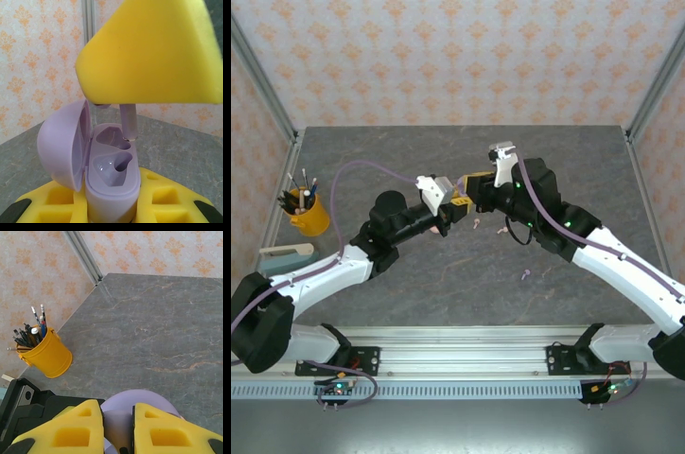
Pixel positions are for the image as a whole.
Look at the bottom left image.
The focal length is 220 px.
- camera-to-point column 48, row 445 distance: 0.064 m
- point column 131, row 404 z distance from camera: 0.111 m
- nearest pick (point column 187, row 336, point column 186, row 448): Point column 186, row 448
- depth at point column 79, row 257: 0.815 m
